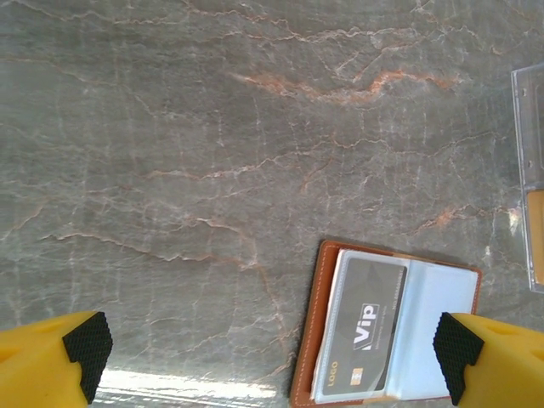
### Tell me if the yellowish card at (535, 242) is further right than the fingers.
Yes

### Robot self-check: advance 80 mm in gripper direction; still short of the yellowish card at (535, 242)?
Yes

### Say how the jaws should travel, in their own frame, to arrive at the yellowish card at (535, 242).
Right by 231 mm; down by 84 mm; forward by 181 mm

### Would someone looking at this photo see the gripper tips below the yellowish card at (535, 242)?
Yes

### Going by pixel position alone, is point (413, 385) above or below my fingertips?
Below

